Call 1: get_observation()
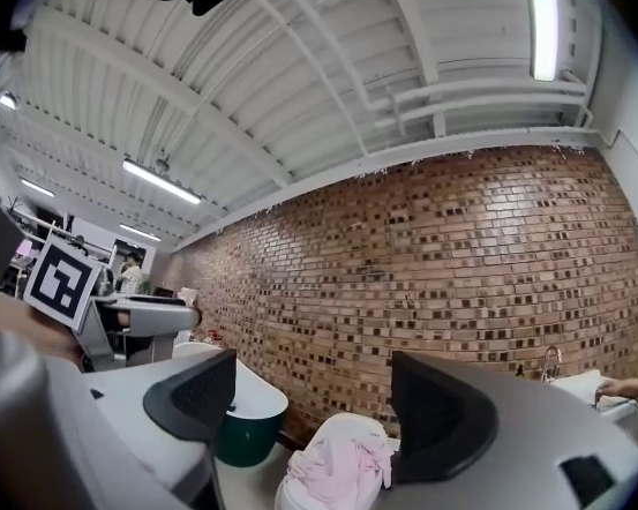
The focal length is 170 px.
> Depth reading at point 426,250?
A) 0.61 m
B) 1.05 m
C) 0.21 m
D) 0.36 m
B
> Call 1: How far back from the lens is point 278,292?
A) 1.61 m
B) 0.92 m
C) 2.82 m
A
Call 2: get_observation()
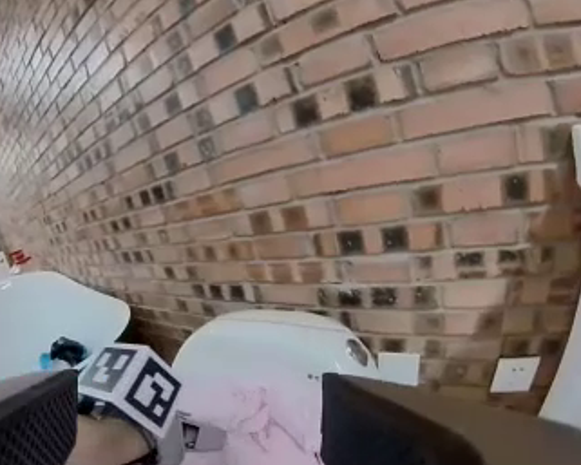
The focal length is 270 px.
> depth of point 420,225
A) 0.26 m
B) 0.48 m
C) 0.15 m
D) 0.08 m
B
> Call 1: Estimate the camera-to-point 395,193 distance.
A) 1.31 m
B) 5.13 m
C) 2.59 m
A
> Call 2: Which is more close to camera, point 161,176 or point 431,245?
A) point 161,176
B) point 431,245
B
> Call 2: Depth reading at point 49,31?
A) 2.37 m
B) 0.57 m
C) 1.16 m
B
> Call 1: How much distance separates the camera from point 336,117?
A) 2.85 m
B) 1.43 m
B
